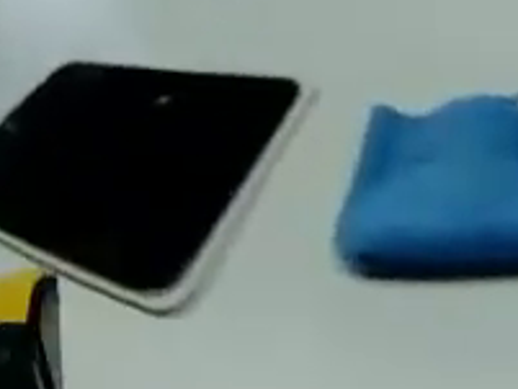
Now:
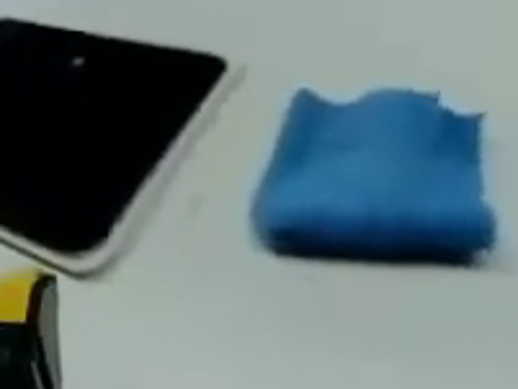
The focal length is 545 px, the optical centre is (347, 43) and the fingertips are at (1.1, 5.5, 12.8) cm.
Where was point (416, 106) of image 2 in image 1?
[497, 112]
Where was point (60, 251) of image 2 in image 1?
[139, 289]
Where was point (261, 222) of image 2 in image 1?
[345, 246]
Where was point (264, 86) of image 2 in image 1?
[338, 106]
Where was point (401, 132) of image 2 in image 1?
[484, 140]
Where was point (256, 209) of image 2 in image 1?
[340, 233]
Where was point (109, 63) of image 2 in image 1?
[187, 98]
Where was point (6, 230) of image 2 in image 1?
[85, 271]
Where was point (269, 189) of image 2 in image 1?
[352, 211]
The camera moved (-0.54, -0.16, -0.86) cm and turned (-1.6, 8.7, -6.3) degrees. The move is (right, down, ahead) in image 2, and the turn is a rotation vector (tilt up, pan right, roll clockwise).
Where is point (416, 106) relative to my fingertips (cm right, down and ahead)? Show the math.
In image 1: (497, 112)
Lens distortion: too large to triangulate
Depth ≈ 26.6 cm
Right of the camera = (x − centre x) × depth / focal length = (416 − 347) × 26.6 / 545 = 3.4 cm
Down from the camera = (y − centre y) × depth / focal length = (106 − 43) × 26.6 / 545 = 3.1 cm
From the fingertips = (right, down, depth) − fingertips = (3.4, 3.1, 26.6) − (1.1, 5.5, 12.8) = (2.3, -2.4, 13.8) cm
Between the fingers? no
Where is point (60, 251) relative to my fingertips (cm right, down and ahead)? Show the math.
In image 1: (139, 289)
Lens distortion: too large to triangulate
Depth ≈ 20.2 cm
Right of the camera ≈ -12.6 cm
Down from the camera ≈ 9.1 cm
From the fingertips = (right, down, depth) − fingertips = (-12.6, 9.1, 20.2) − (1.1, 5.5, 12.8) = (-13.7, 3.6, 7.4) cm
Between the fingers? no
